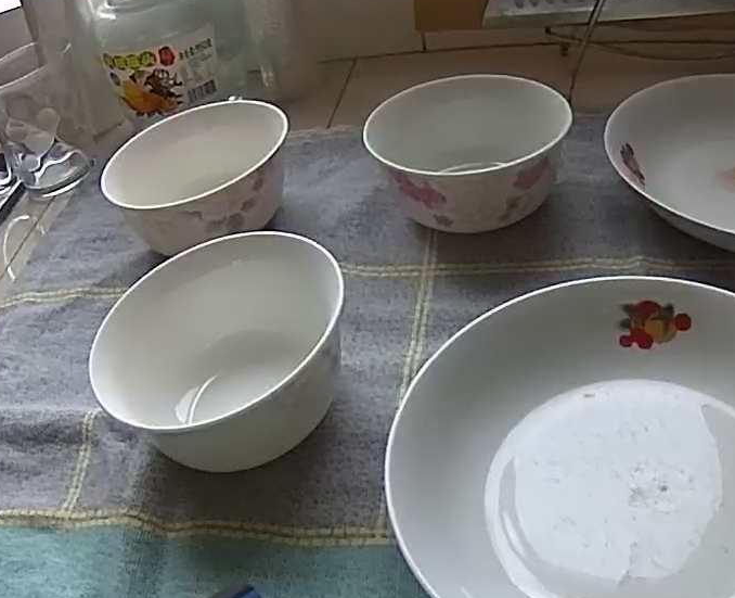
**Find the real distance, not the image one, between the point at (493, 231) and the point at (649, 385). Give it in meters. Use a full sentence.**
A straight line from the point at (493, 231) to the point at (649, 385) would be 0.137 m long.

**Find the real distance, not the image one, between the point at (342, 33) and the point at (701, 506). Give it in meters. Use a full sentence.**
A straight line from the point at (342, 33) to the point at (701, 506) would be 0.482 m long.

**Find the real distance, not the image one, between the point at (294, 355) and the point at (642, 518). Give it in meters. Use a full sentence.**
A straight line from the point at (294, 355) to the point at (642, 518) would be 0.166 m long.

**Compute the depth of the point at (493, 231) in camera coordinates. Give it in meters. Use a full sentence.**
From the viewpoint of this photo, the point at (493, 231) is 0.420 m away.

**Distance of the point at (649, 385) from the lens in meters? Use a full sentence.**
The point at (649, 385) is at a depth of 0.314 m.

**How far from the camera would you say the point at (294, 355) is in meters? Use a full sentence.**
From the viewpoint of this photo, the point at (294, 355) is 0.358 m away.

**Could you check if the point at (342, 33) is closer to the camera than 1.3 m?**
Yes

